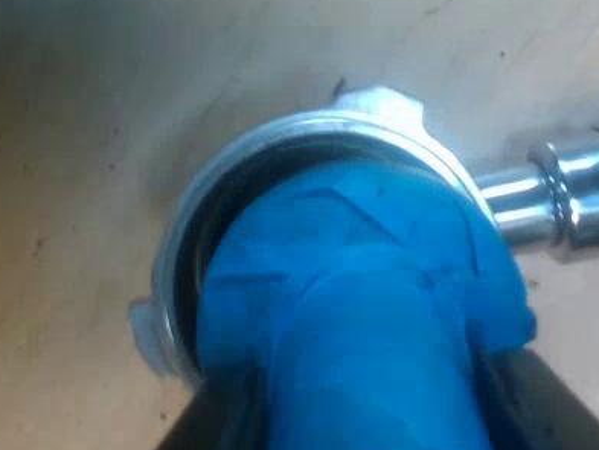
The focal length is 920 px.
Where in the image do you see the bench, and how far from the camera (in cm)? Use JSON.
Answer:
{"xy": [60, 212], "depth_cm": 18.4}

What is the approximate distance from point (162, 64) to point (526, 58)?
0.250 ft

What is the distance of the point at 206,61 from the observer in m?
0.185

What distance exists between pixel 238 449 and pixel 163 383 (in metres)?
0.098

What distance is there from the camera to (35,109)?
18.1 cm

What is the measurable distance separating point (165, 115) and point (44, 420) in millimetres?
65

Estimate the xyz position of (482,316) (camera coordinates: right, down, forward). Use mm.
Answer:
(24, 12, 121)

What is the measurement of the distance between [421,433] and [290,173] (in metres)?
0.066

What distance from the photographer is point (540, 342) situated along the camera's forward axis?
200 millimetres

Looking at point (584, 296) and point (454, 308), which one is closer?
point (454, 308)

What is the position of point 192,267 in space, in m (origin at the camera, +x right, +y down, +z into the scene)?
(-0.017, 0.007, 0.150)

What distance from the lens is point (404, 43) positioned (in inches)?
7.52

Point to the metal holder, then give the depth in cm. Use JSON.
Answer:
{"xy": [288, 144], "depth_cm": 14.4}

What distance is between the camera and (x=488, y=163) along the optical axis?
0.196m

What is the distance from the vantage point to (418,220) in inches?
4.98

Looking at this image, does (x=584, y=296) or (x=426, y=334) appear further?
(x=584, y=296)

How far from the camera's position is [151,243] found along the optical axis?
186 millimetres

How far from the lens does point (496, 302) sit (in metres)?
0.123

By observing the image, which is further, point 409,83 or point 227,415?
point 409,83
